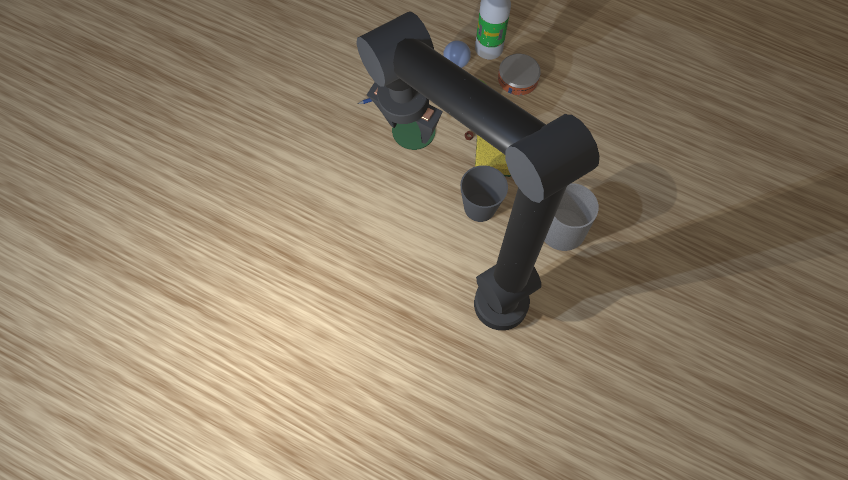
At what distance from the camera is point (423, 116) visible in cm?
122.4

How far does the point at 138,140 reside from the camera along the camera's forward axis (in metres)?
1.536

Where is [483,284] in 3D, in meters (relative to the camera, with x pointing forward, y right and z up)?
(1.289, 0.100, -0.074)

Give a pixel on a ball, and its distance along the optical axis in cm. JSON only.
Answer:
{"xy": [457, 53], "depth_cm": 157.0}

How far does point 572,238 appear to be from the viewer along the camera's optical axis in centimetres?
140.5

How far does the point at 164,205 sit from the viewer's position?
1.481 meters

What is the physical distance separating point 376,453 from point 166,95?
0.840 m

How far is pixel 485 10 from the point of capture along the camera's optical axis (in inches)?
59.19

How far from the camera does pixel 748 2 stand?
1.703 metres

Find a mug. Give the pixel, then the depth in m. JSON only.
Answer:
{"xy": [573, 214], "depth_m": 1.486}

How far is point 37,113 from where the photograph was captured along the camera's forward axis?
5.105ft

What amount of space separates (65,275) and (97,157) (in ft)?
0.816

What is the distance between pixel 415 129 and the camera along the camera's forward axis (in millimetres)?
1554

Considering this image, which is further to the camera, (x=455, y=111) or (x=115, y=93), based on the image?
(x=115, y=93)

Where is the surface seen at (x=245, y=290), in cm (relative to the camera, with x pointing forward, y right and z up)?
(141.6, -32.8, -9.3)

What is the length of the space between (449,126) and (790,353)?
0.768 m

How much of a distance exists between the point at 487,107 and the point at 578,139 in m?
0.125

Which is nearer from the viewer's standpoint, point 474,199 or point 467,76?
point 467,76

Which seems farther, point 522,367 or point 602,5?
point 602,5
